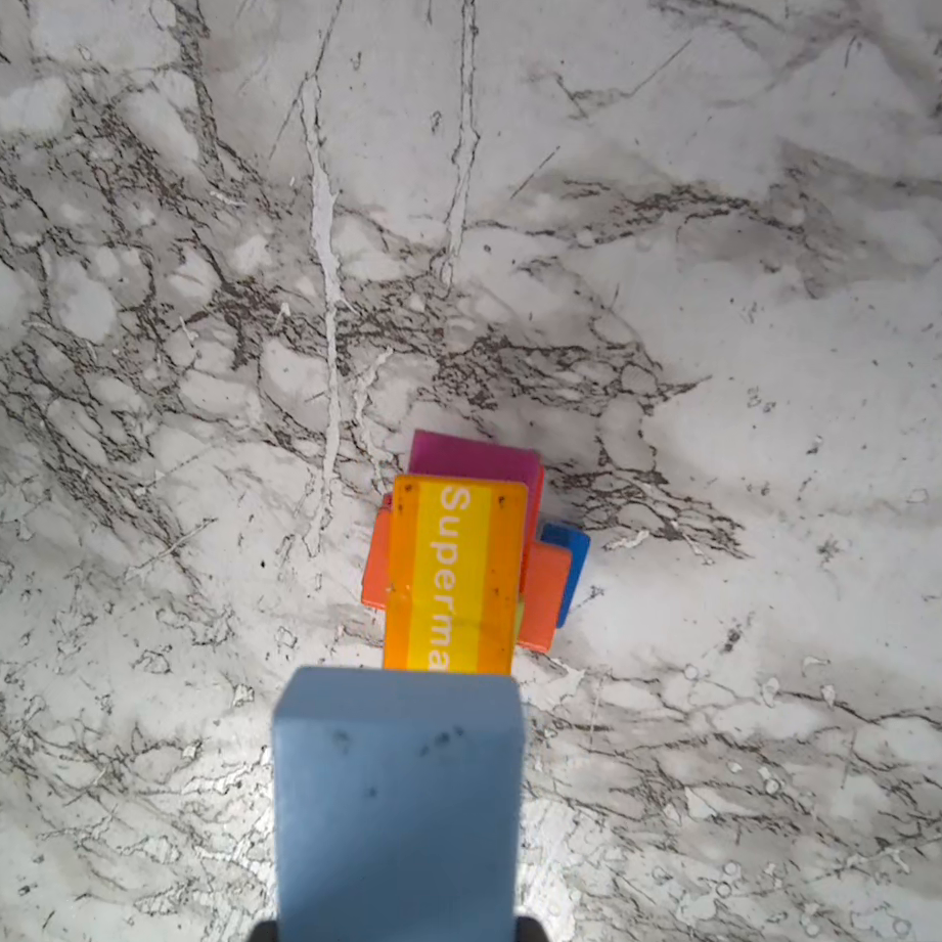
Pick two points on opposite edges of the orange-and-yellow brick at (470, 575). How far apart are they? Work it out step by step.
Physical size ≈ 2.8 cm
Endpoints: (388, 570), (519, 579)
Size in pixels = √((519 - 388)² + (579 - 570)²) = 131 px
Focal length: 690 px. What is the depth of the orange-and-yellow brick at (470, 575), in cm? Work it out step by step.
Distance from the camera = focal length · physical size / size in pixels = 690 · 2.8 / 131 = 14.7 cm
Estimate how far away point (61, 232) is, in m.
0.263
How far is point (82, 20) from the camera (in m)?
0.252
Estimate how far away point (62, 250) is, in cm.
26.3
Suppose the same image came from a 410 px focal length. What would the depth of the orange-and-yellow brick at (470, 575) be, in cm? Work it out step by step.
Distance from the camera = focal length · physical size / size in pixels = 410 · 2.8 / 131 = 8.8 cm
